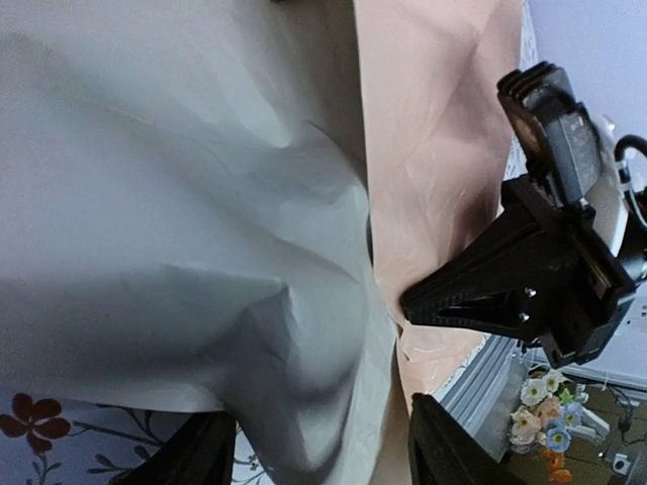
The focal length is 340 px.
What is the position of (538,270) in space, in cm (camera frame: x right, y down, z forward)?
(9.8, 1.5, 13.4)

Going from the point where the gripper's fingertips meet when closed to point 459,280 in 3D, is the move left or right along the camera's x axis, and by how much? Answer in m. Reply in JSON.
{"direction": "right", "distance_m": 0.067}

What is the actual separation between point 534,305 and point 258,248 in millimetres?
138

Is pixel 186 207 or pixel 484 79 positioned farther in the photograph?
pixel 484 79

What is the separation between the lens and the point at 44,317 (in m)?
0.063

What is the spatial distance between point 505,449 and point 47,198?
3.106ft

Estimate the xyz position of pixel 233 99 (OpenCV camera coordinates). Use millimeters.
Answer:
(-26, -42, 96)

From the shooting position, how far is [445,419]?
7.4cm

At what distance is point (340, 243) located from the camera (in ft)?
0.426

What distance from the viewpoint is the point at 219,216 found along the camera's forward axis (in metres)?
0.095

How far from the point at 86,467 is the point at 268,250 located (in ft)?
0.294

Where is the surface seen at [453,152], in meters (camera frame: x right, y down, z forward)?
(0.062, -0.040, 0.151)

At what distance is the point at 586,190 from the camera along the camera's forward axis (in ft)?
0.353

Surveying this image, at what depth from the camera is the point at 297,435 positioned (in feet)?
0.387

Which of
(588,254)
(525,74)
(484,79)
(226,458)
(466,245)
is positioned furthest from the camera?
(466,245)

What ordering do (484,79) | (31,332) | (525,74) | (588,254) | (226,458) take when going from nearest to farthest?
(31,332) < (226,458) < (525,74) < (588,254) < (484,79)

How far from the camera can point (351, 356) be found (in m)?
0.141

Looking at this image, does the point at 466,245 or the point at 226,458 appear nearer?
the point at 226,458

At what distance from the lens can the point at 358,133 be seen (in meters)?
0.123

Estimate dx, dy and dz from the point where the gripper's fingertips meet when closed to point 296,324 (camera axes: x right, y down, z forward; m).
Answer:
(-0.009, -0.022, 0.023)

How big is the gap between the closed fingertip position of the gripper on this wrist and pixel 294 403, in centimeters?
2.8

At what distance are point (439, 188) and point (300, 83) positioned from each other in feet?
0.258

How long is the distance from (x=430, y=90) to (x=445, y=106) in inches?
0.84

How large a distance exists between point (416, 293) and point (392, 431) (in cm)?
8.6

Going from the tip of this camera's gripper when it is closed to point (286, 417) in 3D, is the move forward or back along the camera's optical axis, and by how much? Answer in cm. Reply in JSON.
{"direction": "forward", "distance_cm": 2.1}

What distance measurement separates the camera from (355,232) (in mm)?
133
